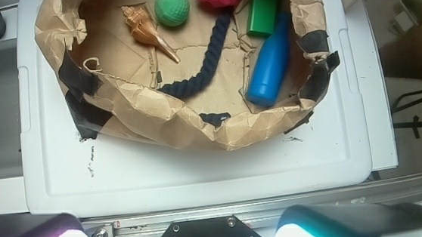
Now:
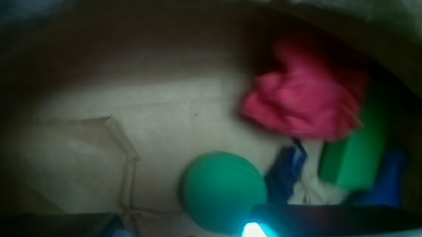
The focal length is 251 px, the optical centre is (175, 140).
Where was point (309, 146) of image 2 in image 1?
[242, 16]
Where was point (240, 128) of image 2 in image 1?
[207, 9]
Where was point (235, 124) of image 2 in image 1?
[204, 8]
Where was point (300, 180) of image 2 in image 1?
[239, 33]
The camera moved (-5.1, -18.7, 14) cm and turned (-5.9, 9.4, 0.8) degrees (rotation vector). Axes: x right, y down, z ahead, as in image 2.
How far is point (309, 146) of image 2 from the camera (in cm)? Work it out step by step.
Same point in image 1: (242, 16)
Lens distortion: small
Without the rotation = (242, 16) rotated by (5.9, -9.4, -0.8) degrees = (200, -14)
Shift in y = -14 - 146 = -160 px
Pixels from centre = -14 - 140 = -154 px
Depth = (focal length * move down - pixels from centre * move ahead) / shift = (251 * (-18.7) - (-154) * 14) / (-160) = (-4693.7 - (-2156)) / (-160) = -2537.7 / (-160) = 15.9 cm
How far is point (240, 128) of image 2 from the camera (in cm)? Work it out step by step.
Same point in image 1: (207, 9)
Lens distortion: small
Without the rotation = (207, 9) rotated by (5.9, -9.4, -0.8) degrees = (164, -25)
Shift in y = -25 - 128 = -153 px
Pixels from centre = -25 - 140 = -165 px
Depth = (focal length * move down - pixels from centre * move ahead) / shift = (251 * (-18.7) - (-165) * 14) / (-153) = (-4693.7 - (-2310)) / (-153) = -2383.7 / (-153) = 15.6 cm
